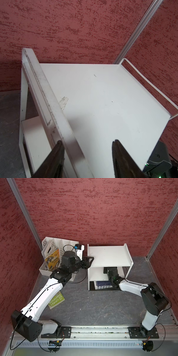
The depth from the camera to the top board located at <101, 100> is 7.1 inches.
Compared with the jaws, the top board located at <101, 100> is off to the right.
